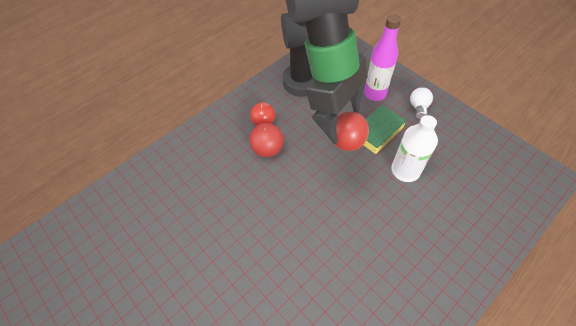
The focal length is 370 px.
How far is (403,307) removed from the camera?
0.704 m

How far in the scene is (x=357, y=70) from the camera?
574 mm

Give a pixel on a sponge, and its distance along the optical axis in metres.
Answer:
(382,128), 0.894 metres

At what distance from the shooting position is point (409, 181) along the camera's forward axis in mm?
846

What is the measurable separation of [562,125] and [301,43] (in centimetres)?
150.2

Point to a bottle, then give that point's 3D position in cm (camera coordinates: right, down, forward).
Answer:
(383, 61), at (22.3, -23.8, 86.5)

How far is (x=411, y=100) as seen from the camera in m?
0.938

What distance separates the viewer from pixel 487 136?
2.983 feet

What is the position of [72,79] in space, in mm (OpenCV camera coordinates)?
(-1138, -439, 1948)

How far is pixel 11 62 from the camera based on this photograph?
2.030m

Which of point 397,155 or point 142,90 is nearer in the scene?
point 397,155

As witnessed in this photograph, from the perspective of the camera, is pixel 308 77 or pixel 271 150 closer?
pixel 271 150

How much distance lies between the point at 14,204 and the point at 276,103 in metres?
1.311

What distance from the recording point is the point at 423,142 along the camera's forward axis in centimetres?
73.2

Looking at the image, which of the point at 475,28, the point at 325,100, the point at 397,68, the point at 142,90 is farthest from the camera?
the point at 475,28

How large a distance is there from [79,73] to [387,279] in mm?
1940

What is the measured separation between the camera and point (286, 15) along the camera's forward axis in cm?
83.1

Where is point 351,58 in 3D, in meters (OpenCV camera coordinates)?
(0.091, -0.149, 0.529)

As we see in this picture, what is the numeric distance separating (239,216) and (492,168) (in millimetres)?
595

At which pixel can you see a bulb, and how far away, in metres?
(421,101), 0.917 metres
